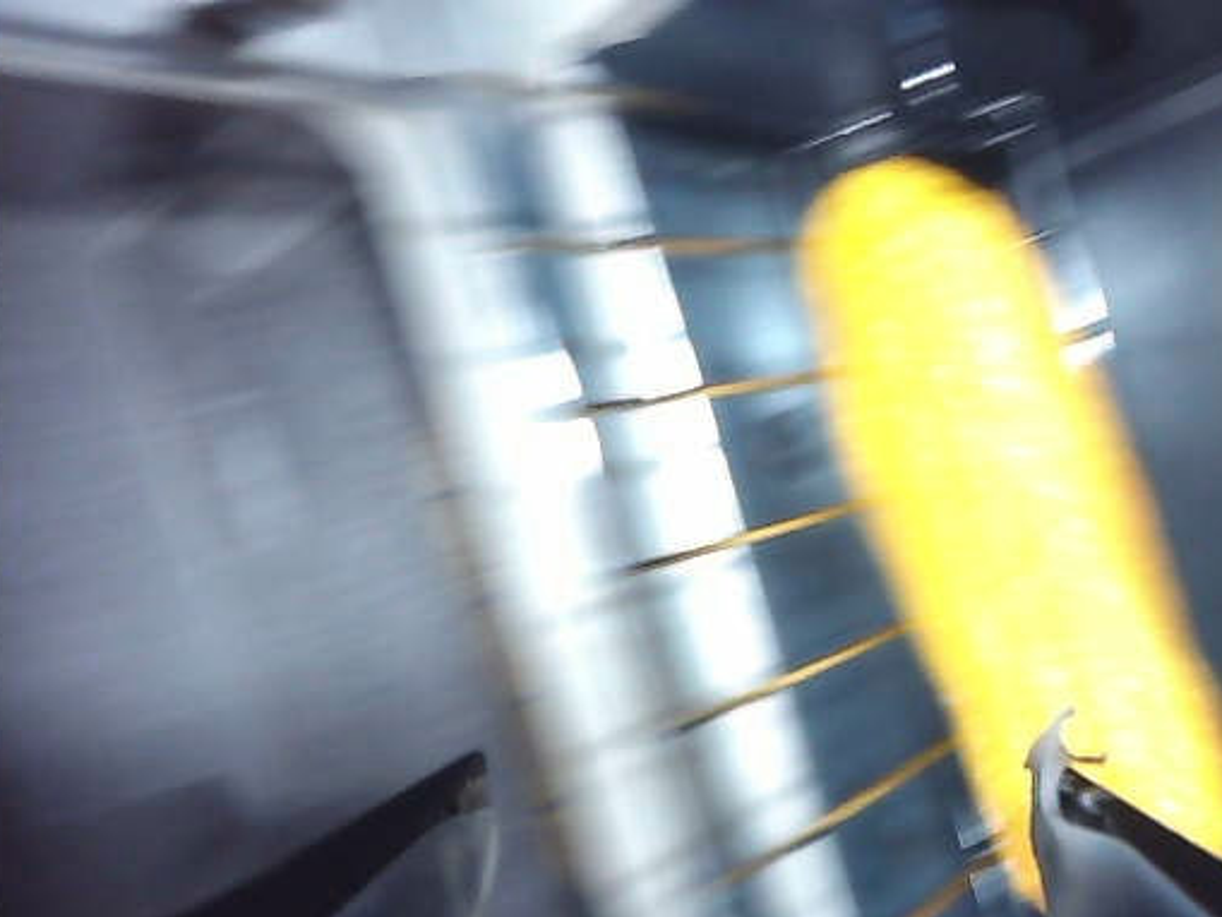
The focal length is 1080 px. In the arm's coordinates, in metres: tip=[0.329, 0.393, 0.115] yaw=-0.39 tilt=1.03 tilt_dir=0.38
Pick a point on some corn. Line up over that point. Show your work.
Corn: at (1016, 529)
Going straight down, the gripper lands at: (347, 807)
Gap right in the image ≈ 0.062 m
Gap up in the image ≈ 0.048 m
Image right, in the arm's axes = (cos(yaw), sin(yaw)) = (cos(-0.39), sin(-0.39)) = (0.925, -0.380)
Image up, in the arm's axes = (-sin(yaw), cos(yaw)) = (0.380, 0.925)
Move = gap right × image right + gap up × image up = 0.062 × (0.925, -0.380) + 0.048 × (0.380, 0.925) = (0.076, 0.021) m
Target = tip + move = (0.329, 0.393) + (0.076, 0.021) = (0.405, 0.414) m
Length of the move = √(0.076² + 0.021²) = 0.079 m
Lined up before moving (within 0.02 m)? 0.079 ≥ 0.02, so no
